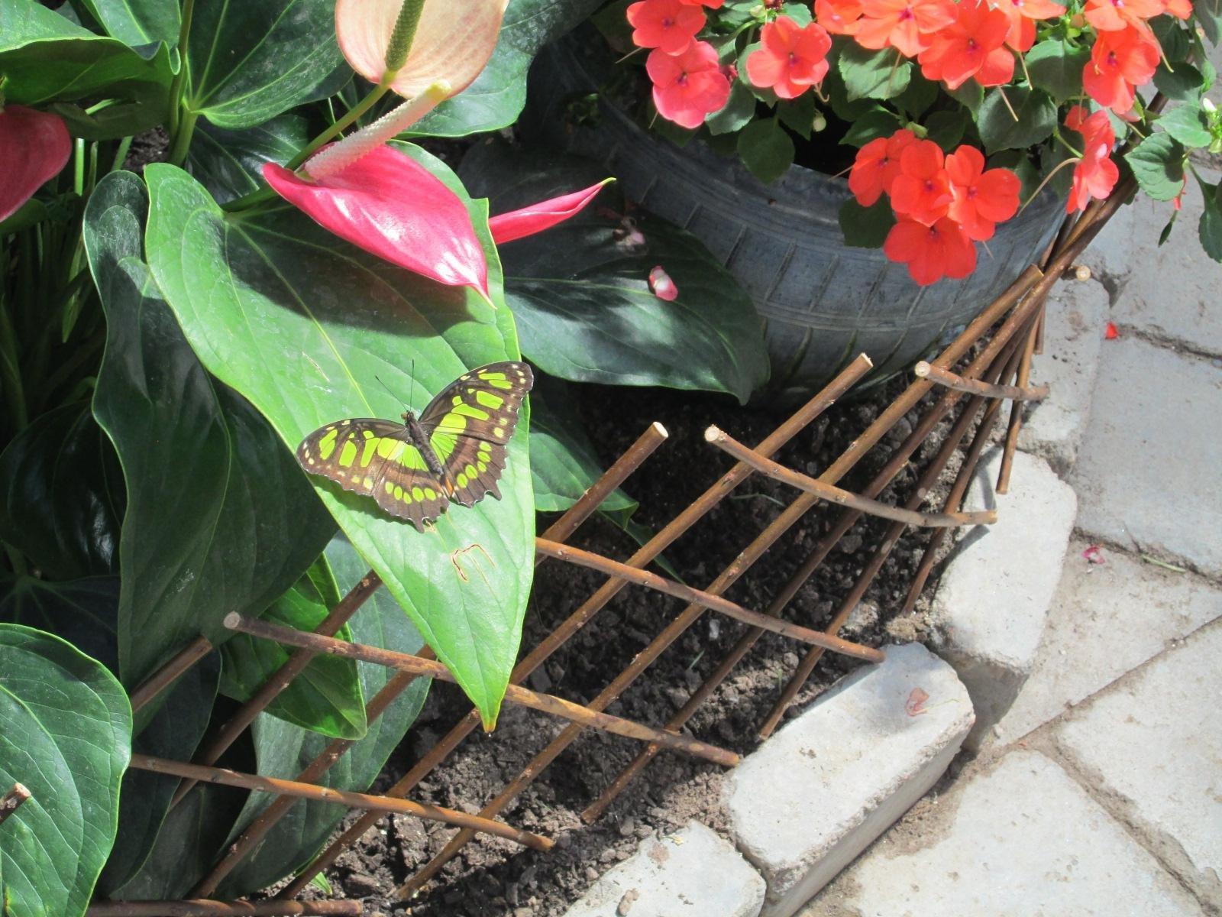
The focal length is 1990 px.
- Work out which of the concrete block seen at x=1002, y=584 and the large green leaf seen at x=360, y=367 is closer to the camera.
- Pretty sure it's the large green leaf.
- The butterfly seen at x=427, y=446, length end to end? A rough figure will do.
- Somewhere around 8 cm.
